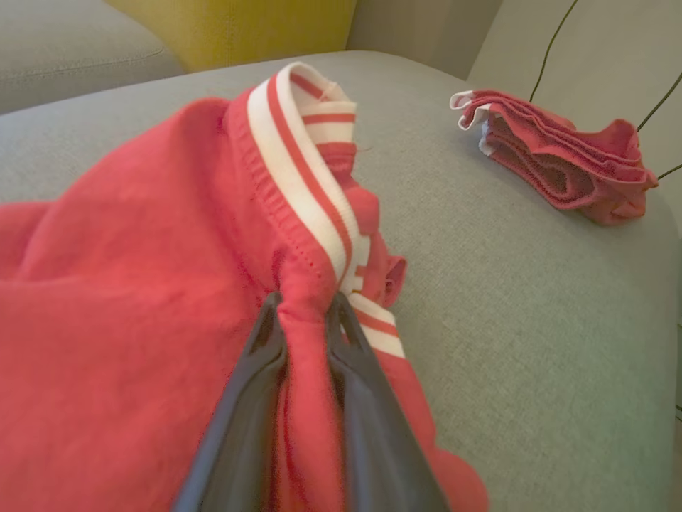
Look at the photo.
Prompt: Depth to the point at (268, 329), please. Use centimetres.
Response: 8.9 cm

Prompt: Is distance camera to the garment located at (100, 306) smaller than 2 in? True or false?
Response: false

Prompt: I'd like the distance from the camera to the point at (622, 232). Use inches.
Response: 12.7 in

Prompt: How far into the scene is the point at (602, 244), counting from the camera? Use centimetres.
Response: 29.3 cm

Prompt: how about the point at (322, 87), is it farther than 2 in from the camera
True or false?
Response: true

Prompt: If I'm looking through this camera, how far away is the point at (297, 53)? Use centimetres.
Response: 59.5 cm

